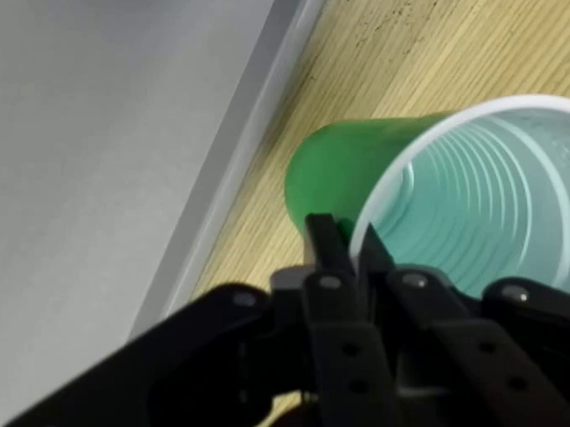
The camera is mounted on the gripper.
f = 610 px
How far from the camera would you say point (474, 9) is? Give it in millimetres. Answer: Close to 324 mm.
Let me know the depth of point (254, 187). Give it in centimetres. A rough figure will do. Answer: 33 cm.
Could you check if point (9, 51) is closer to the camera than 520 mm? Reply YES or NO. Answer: YES.
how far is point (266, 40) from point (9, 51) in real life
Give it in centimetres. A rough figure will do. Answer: About 12 cm, straight-line.
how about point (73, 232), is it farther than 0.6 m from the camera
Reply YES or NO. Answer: NO.
